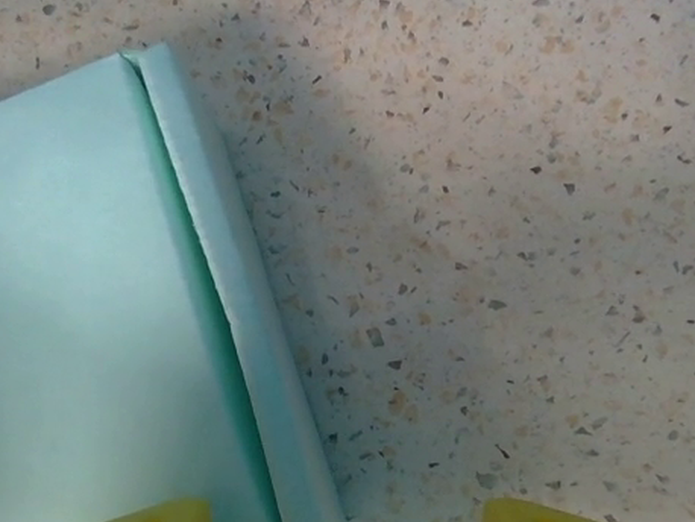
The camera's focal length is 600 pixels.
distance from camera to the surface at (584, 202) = 13.6 centimeters
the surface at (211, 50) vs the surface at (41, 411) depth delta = 5.2 centimeters
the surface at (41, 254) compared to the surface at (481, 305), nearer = the surface at (41, 254)
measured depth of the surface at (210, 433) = 9.7 centimeters
